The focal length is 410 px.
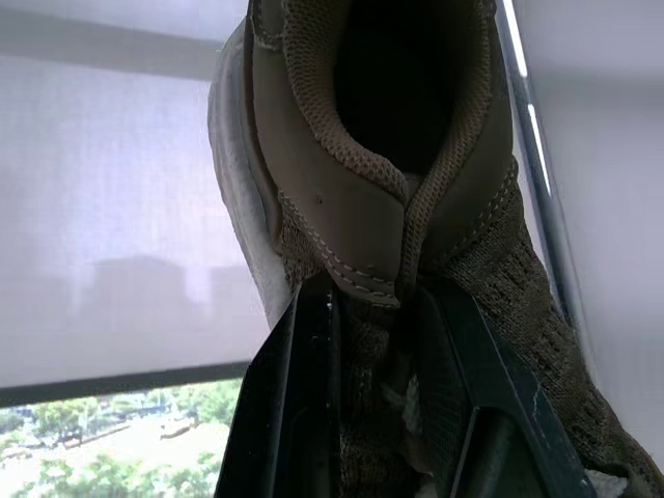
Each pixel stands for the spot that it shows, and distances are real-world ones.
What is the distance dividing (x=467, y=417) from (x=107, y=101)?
864mm

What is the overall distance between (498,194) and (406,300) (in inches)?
1.22

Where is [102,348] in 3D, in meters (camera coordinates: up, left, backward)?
(-0.171, 0.397, -0.698)

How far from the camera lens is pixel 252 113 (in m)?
0.089

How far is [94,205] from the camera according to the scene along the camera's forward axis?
0.729 m

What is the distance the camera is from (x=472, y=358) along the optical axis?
66 mm

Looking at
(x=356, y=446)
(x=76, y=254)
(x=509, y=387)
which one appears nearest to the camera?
(x=509, y=387)

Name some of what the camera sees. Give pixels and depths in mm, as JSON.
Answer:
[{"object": "held tan shoe", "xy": [363, 208], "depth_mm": 70}]

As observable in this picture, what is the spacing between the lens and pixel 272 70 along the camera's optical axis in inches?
2.90

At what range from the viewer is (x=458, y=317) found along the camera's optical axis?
0.073 metres

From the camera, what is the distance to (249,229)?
111mm

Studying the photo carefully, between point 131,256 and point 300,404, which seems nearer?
point 300,404

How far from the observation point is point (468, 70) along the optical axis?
2.99 inches

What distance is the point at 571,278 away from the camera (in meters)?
1.037

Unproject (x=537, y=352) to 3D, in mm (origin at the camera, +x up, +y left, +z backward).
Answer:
(-24, -47, -93)

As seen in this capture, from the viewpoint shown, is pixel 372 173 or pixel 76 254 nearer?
pixel 372 173

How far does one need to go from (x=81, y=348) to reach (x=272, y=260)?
0.735 metres
